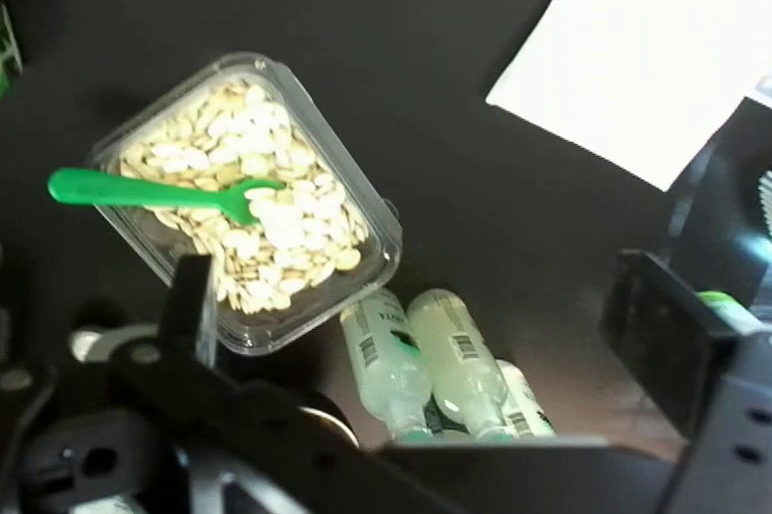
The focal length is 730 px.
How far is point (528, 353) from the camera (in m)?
0.602
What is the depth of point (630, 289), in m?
0.149
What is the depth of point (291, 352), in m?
0.586
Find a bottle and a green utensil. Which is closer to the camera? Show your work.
Bottle: pixel (469, 387), depth ≈ 46.7 cm
Green utensil: pixel (76, 185), depth ≈ 41.9 cm
Comparison: 41.9 < 46.7
Closer to the camera: green utensil
